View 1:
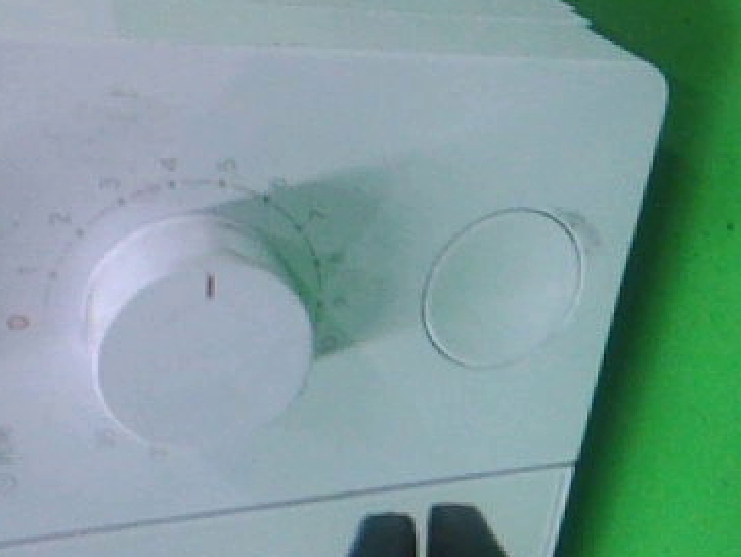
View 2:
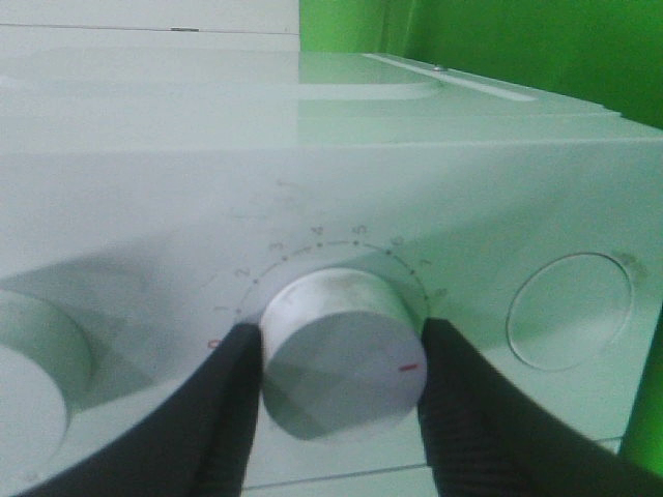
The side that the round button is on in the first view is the right.
